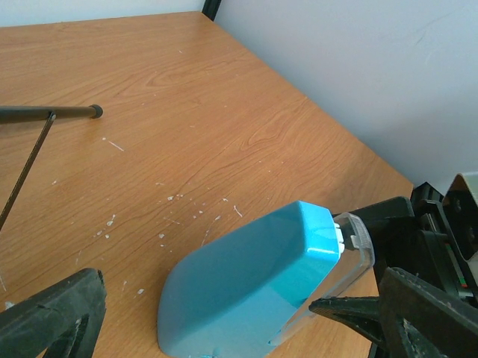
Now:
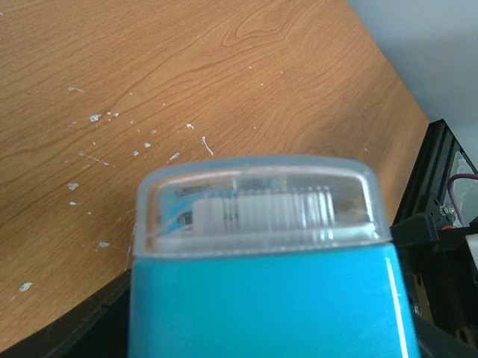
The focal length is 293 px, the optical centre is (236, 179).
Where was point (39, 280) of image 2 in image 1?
[147, 288]
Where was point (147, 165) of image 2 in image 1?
[201, 224]
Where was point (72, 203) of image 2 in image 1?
[161, 245]
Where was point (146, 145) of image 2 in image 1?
[200, 211]
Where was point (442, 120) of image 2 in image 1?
[426, 183]
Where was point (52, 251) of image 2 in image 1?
[153, 272]
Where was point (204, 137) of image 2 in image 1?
[235, 206]
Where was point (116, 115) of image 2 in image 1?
[182, 196]
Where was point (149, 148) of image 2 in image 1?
[202, 213]
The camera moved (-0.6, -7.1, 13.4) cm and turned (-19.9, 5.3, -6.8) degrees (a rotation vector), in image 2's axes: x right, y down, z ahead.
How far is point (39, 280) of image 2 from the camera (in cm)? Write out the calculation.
Match in image 1: (147, 288)
Lens distortion: small
Corrected for the turn = (147, 288) rotated by (19.9, -5.3, 6.8) degrees = (116, 171)
Parallax in y = 171 − 280 = -109 px
Pixels from centre = 171 − 179 = -8 px
Depth = (focal length × move down − pixels from centre × move ahead) / parallax = (293 × (-7.1) − (-8) × 13.4) / (-109) = (-2080.3 − (-107.2)) / (-109) = -1973.1 / (-109) = 18.1 cm
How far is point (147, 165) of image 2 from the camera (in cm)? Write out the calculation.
Match in image 1: (201, 224)
Lens distortion: small
Corrected for the turn = (201, 224) rotated by (19.9, -5.3, 6.8) degrees = (173, 115)
Parallax in y = 115 − 165 = -50 px
Pixels from centre = 115 − 179 = -64 px
Depth = (focal length × move down − pixels from centre × move ahead) / parallax = (293 × (-7.1) − (-64) × 13.4) / (-50) = (-2080.3 − (-857.6)) / (-50) = -1222.7 / (-50) = 24.5 cm
